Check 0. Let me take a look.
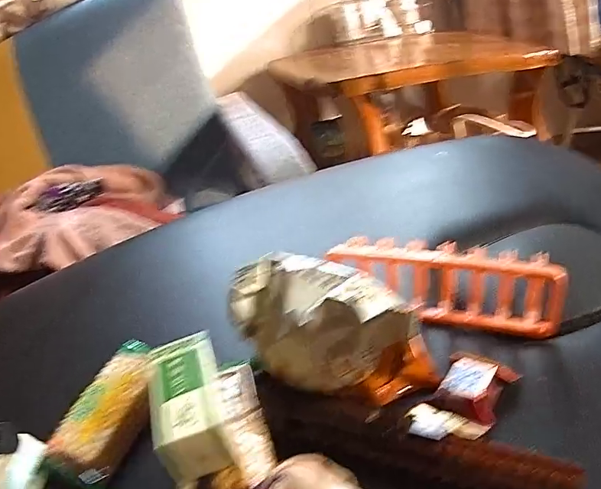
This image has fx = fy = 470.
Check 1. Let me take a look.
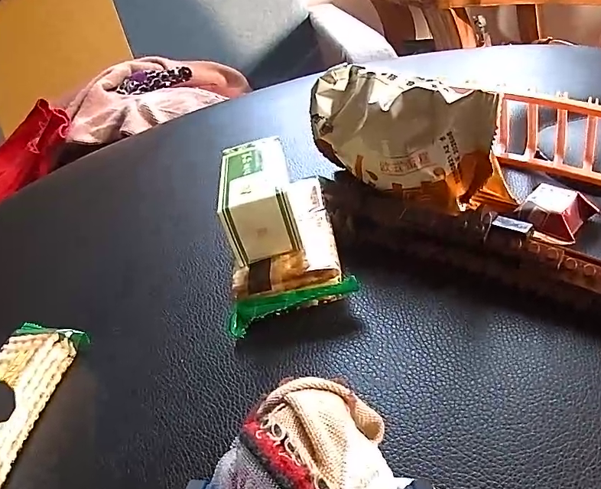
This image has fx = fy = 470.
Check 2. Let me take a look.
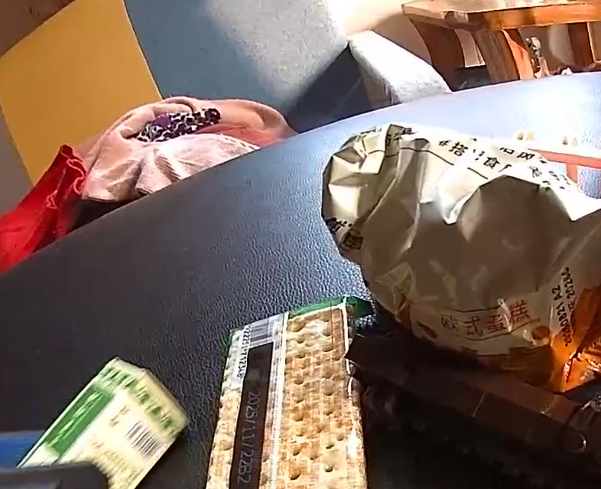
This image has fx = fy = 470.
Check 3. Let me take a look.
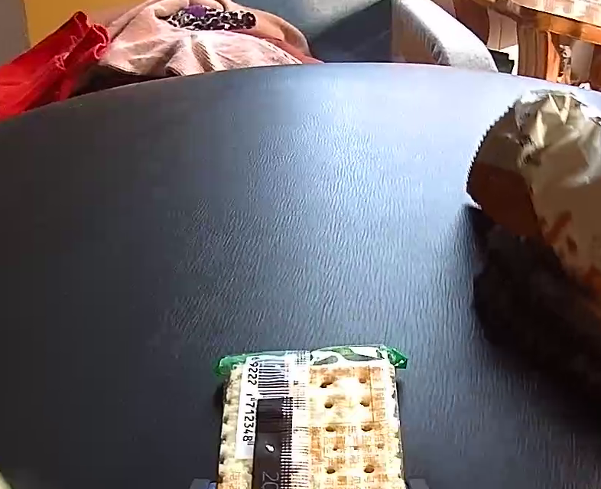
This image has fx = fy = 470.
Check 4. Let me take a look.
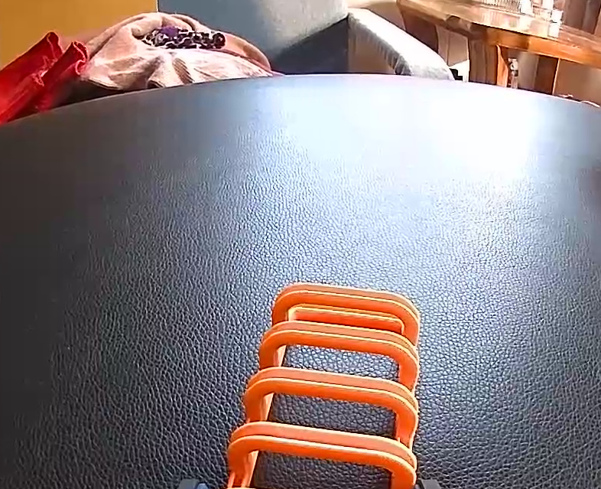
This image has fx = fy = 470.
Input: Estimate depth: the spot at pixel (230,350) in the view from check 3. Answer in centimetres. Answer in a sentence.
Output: Relative to the camera, the spot at pixel (230,350) in the view from check 3 sits at a depth of 16.6cm.
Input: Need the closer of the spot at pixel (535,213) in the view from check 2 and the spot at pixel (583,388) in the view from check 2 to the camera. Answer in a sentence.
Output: Between the spot at pixel (583,388) in the view from check 2 and the spot at pixel (535,213) in the view from check 2, the nearer to the camera turns out to be the spot at pixel (535,213) in the view from check 2.
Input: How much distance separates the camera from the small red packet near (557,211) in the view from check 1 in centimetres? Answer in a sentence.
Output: Along the camera's viewing axis, the small red packet near (557,211) in the view from check 1 is 19.1cm out.
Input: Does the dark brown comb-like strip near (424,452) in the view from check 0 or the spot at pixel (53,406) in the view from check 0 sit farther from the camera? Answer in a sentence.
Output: Between the dark brown comb-like strip near (424,452) in the view from check 0 and the spot at pixel (53,406) in the view from check 0, the more distant from the lens is the spot at pixel (53,406) in the view from check 0.
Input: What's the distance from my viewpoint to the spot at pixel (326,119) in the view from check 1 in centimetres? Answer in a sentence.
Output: Along the camera's viewing axis, the spot at pixel (326,119) in the view from check 1 is 23.1cm out.
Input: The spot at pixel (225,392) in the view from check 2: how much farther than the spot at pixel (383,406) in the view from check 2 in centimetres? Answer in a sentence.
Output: Subtracting the depth of the spot at pixel (383,406) in the view from check 2 from that of the spot at pixel (225,392) in the view from check 2 gives 2.4cm.
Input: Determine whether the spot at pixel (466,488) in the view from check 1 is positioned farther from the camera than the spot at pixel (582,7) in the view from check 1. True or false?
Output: false
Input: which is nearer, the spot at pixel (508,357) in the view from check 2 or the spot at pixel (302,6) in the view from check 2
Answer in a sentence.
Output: Of the spot at pixel (508,357) in the view from check 2 and the spot at pixel (302,6) in the view from check 2, the one in front from the camera's view is the spot at pixel (508,357) in the view from check 2.
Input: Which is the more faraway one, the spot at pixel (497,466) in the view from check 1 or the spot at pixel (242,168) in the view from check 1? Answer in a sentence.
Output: Of the spot at pixel (497,466) in the view from check 1 and the spot at pixel (242,168) in the view from check 1, the one with the larger depth is the spot at pixel (242,168) in the view from check 1.
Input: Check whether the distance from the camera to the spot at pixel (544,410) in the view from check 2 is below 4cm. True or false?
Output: false
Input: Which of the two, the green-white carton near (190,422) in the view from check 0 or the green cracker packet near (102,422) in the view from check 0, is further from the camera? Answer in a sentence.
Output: For the green-white carton near (190,422) in the view from check 0 versus the green cracker packet near (102,422) in the view from check 0, the deeper object is the green cracker packet.
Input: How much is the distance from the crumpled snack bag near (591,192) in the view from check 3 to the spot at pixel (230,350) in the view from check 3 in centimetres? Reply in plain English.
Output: Straight-line distance, the crumpled snack bag near (591,192) in the view from check 3 to the spot at pixel (230,350) in the view from check 3: 13.9cm.
